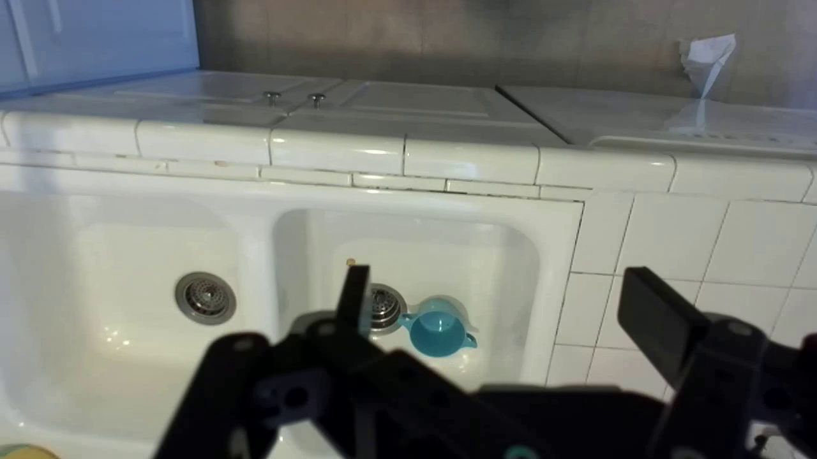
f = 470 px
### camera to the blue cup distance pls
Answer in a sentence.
As far as I can tell, the blue cup is 0.839 m from the camera.

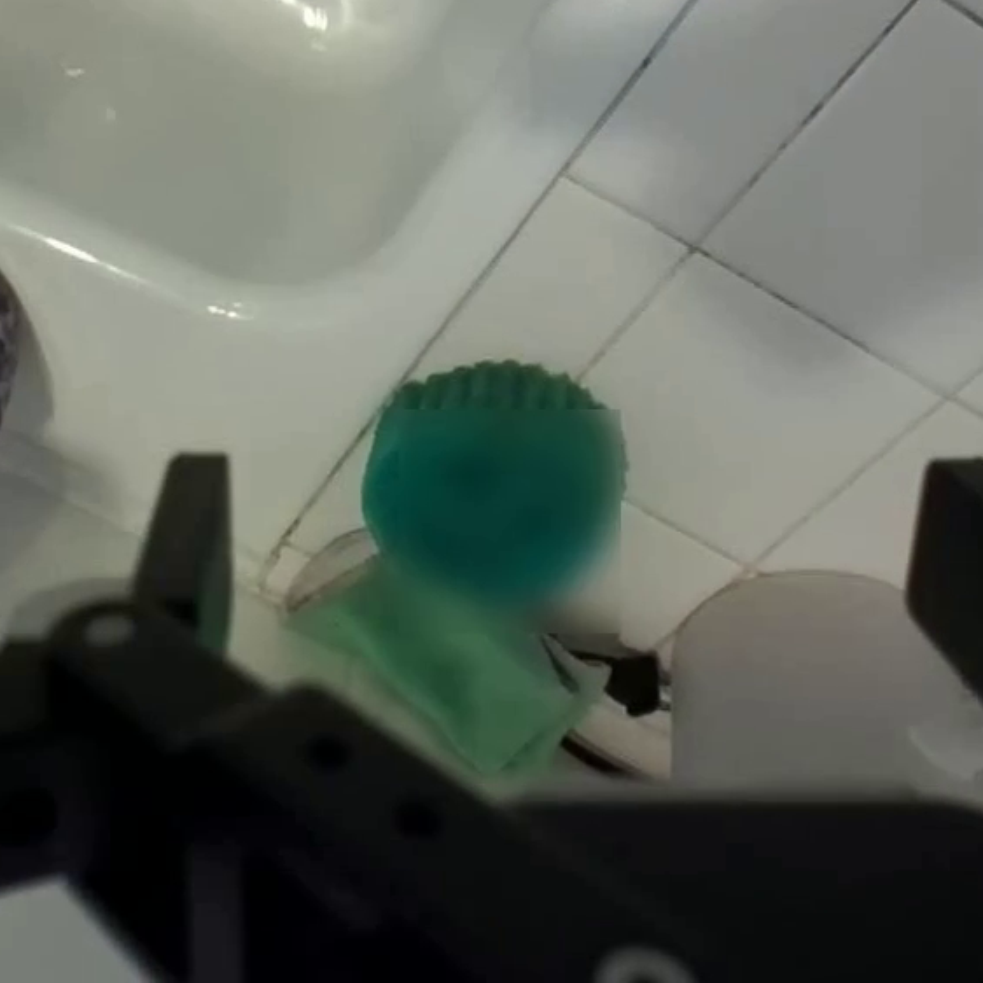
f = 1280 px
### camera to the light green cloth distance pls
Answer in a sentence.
As far as I can tell, the light green cloth is 0.549 m from the camera.

